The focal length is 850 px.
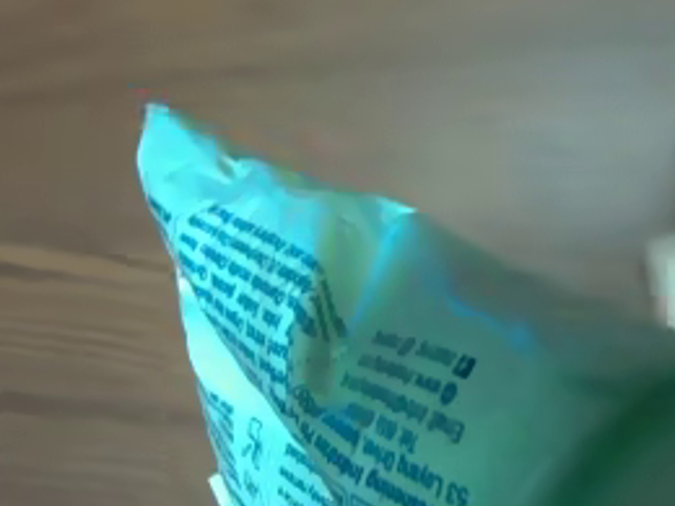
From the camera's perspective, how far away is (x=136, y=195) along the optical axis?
0.42 m

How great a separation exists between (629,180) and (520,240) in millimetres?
55

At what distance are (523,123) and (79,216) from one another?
0.709 ft

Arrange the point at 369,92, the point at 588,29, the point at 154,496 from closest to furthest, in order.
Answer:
the point at 588,29 → the point at 369,92 → the point at 154,496

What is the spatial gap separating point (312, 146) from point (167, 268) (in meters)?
0.09

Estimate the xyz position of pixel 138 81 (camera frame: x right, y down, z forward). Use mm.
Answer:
(-91, -81, 422)

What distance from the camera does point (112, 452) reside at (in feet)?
1.40

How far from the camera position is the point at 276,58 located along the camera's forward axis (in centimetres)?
40.3

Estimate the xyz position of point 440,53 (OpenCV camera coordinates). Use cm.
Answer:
(4.7, -9.1, 38.2)

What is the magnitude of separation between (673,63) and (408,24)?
0.396 ft

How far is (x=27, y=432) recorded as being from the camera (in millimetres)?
439

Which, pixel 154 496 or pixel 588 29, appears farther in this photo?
pixel 154 496

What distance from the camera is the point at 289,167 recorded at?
1.317 ft

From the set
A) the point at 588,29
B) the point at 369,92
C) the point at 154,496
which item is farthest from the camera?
the point at 154,496

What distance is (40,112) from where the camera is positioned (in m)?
0.44

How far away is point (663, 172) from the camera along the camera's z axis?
0.35 metres

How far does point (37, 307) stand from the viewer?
43.7 cm

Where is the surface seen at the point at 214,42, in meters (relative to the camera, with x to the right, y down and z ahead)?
(-0.055, -0.098, 0.412)

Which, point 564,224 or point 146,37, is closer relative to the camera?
point 564,224

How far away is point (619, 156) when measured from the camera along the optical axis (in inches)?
14.13

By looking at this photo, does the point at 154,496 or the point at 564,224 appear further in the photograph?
the point at 154,496

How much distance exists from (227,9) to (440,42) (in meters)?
0.10

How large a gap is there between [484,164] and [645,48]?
8.8cm
